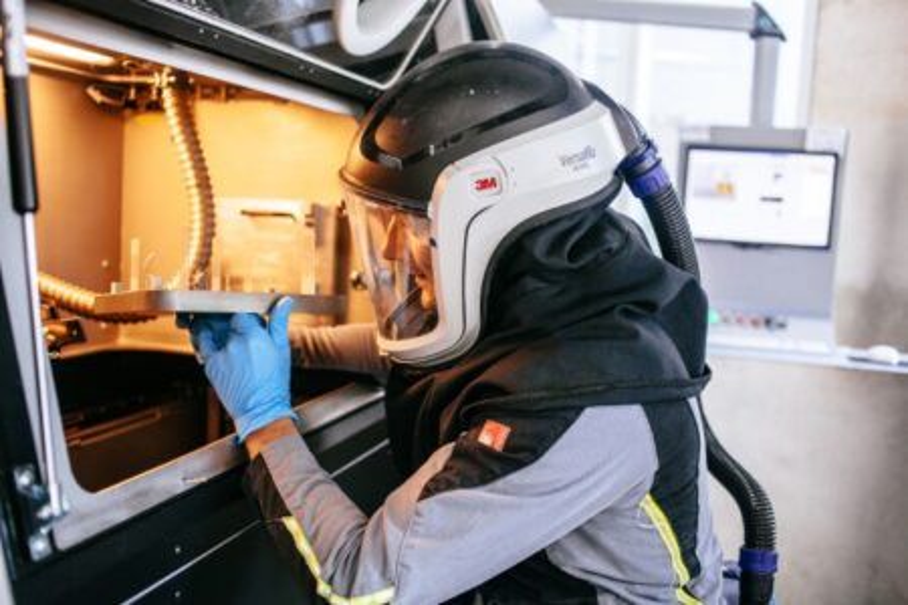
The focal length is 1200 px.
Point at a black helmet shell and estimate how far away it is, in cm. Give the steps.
Pixel: (457, 115)
Edge pixels: (342, 174), (559, 65)
Size in pixels = √((559 - 342)² + (174 - 65)²) = 243 px
Actual size ≈ 25.6 cm
Distance from the camera = focal length × actual size / size in pixels = 1200 × 25.6 / 243 = 126.4 cm
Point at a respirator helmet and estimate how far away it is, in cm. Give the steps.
Pixel: (467, 184)
Edge pixels: (382, 349), (551, 59)
Size in pixels = √((551 - 382)² + (349 - 59)²) = 336 px
Actual size ≈ 35.3 cm
Distance from the camera = focal length × actual size / size in pixels = 1200 × 35.3 / 336 = 126.1 cm
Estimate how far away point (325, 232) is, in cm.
169.2
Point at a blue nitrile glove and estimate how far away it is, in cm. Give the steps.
Pixel: (249, 366)
Edge pixels: (237, 315), (263, 426)
Size in pixels = √((263 - 237)² + (426 - 315)²) = 114 px
Actual size ≈ 12.7 cm
Distance from the camera = focal length × actual size / size in pixels = 1200 × 12.7 / 114 = 133.7 cm
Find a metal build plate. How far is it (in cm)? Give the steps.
Pixel: (210, 303)
Edge pixels: (95, 303), (346, 303)
Size in pixels = 346 - 95 = 251 px
Actual size ≈ 26.2 cm
Distance from the camera = focal length × actual size / size in pixels = 1200 × 26.2 / 251 = 125.3 cm
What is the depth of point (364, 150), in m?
1.290
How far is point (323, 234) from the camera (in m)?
1.692
